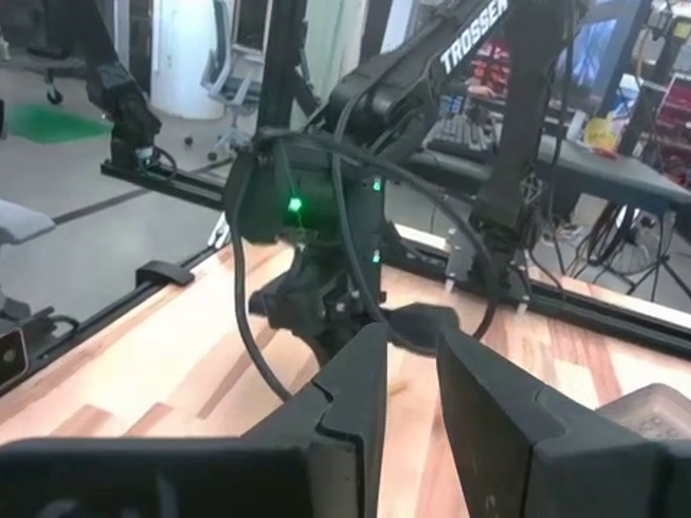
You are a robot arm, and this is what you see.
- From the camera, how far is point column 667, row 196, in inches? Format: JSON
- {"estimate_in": 40.4}
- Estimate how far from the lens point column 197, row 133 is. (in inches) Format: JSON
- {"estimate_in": 161.2}
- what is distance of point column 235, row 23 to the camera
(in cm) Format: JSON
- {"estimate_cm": 387.3}
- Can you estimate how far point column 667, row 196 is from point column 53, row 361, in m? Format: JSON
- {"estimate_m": 1.185}
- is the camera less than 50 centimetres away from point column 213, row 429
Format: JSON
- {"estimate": true}
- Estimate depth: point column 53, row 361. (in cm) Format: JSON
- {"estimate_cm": 40.2}
